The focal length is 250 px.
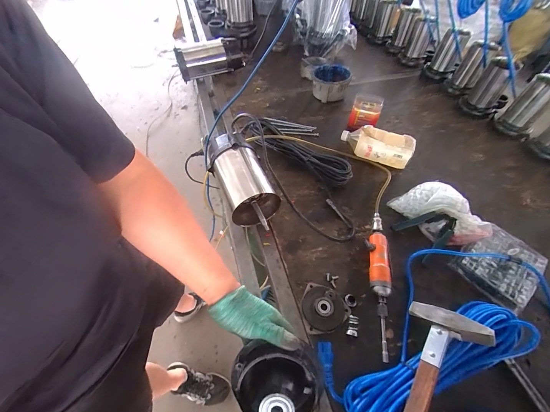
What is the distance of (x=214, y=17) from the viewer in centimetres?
135.7

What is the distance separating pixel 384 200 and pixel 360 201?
0.249 ft

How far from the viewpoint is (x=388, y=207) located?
0.68 m

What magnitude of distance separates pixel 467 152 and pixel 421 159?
16.8cm

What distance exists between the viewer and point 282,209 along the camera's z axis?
65.7cm

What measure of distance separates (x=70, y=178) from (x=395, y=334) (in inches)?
22.25

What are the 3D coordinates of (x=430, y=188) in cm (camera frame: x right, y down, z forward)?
(39.8, -4.4, 63.4)

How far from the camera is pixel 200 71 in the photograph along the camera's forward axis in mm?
1047

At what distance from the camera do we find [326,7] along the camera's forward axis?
3.380ft

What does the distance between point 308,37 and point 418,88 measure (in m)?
0.57

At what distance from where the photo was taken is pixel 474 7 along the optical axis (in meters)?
0.73

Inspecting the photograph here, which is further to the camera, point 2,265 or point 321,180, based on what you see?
point 321,180

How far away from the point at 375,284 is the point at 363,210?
0.700 feet

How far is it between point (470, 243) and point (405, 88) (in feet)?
2.55

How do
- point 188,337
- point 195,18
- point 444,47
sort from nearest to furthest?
1. point 444,47
2. point 188,337
3. point 195,18

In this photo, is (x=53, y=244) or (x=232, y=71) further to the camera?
(x=232, y=71)

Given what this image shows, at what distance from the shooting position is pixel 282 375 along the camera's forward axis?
392 mm

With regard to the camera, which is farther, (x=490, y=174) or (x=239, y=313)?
(x=490, y=174)

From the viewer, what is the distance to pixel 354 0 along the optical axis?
1433 millimetres

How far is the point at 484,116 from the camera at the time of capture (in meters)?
0.90

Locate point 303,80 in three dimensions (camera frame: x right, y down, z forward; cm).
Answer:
(12.2, -54.3, 107.2)

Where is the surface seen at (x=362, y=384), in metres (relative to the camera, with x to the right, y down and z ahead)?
(0.146, 0.297, 0.414)

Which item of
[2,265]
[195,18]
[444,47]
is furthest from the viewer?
[195,18]
